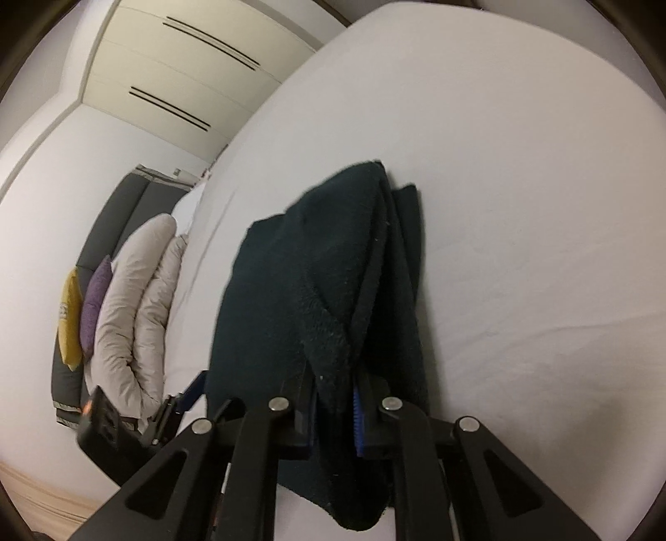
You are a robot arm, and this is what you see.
| folded beige duvet pixel | (133, 300) |
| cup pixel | Not in the image |
